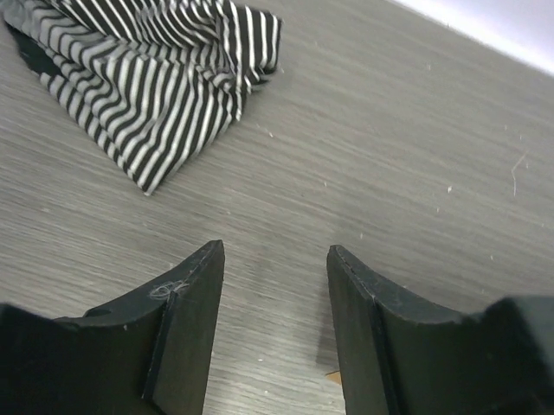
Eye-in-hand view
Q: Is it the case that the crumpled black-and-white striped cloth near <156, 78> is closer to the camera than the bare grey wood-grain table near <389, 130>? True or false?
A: true
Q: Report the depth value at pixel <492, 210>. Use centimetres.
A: 33.9
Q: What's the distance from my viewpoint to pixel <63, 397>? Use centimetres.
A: 4.5
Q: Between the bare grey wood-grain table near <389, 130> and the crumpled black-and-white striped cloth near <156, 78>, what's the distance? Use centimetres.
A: 22.1
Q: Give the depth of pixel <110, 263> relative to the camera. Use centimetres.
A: 24.5
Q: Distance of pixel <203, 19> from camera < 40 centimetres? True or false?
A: true
